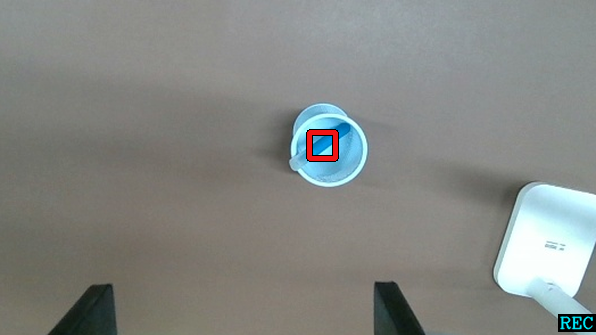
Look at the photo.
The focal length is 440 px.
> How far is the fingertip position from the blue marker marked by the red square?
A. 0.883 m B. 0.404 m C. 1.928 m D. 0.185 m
B. 0.404 m
